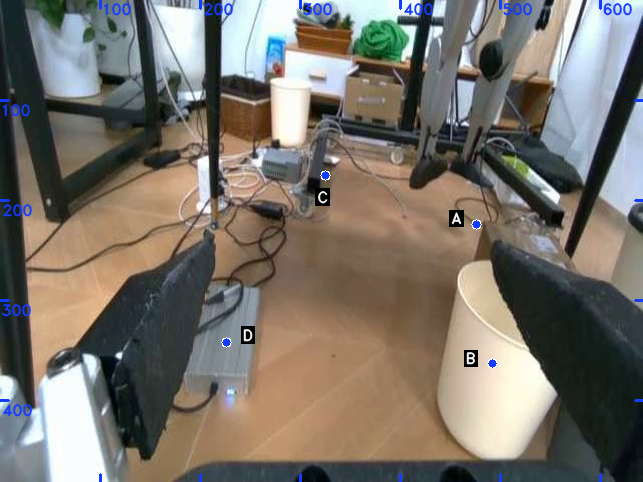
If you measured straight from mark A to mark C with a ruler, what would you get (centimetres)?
The distance is about 75 cm.

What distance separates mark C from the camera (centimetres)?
About 171 cm.

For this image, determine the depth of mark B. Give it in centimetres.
The depth is 56 cm.

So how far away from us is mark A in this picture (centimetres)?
I'd say 147 cm.

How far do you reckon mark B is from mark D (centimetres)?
roughly 56 cm

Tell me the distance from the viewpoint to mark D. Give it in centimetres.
Somewhere near 77 cm.

